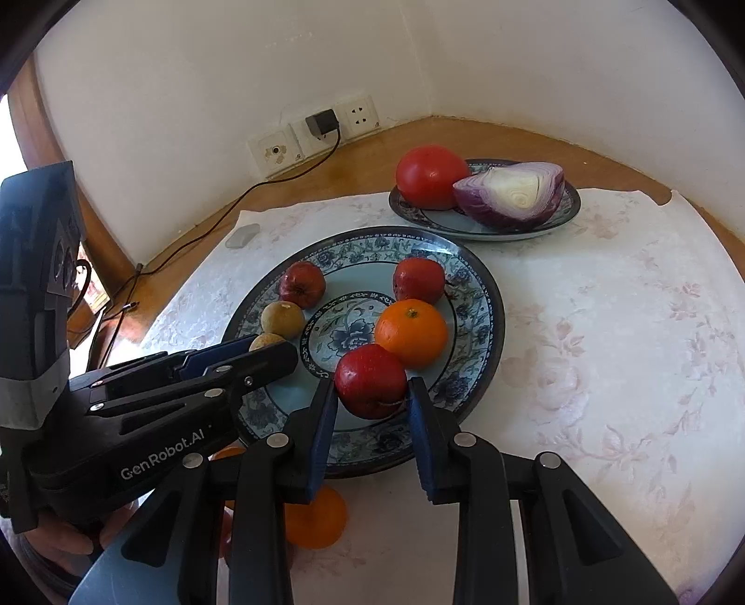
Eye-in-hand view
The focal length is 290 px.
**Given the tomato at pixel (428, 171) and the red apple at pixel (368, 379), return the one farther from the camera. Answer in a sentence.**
The more distant is the tomato.

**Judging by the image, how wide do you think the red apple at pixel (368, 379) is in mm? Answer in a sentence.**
My estimate is 28 millimetres.

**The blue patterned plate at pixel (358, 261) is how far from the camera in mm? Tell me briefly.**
Roughly 212 millimetres from the viewpoint.

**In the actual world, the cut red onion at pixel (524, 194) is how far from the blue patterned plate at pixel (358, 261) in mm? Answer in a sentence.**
They're about 127 millimetres apart.

